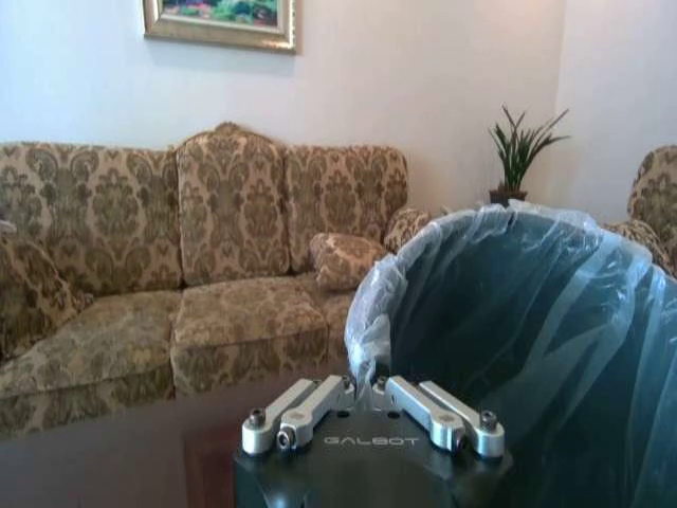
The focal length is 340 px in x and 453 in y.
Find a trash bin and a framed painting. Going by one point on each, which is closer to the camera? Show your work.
Trash bin: at (536, 314), depth ~ 27.3 cm
Framed painting: at (248, 23), depth ~ 193.4 cm
Compare the depths: 27.3 < 193.4
Closer to the camera: trash bin
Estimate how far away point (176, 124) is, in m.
1.891
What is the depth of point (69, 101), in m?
1.714
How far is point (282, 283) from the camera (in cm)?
168.6
